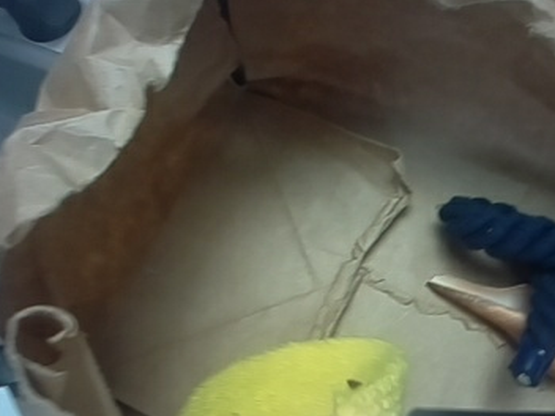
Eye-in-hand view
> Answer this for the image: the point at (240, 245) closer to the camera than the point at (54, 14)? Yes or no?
yes
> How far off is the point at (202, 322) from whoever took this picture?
around 246 mm
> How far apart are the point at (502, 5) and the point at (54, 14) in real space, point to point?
around 317 mm
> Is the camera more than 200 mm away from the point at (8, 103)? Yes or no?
yes
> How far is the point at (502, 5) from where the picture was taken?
around 168 mm
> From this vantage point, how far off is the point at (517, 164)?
around 229 mm
